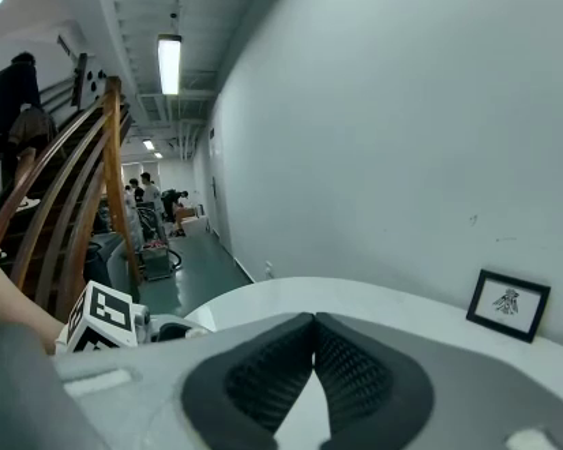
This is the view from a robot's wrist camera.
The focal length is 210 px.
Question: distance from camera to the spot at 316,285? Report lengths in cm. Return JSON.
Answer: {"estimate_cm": 58.7}

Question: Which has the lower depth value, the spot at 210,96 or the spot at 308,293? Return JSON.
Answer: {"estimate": "spot at 308,293"}

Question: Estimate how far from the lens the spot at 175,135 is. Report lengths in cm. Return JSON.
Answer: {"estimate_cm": 377.5}

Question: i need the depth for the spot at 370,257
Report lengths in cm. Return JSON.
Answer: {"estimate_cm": 62.1}

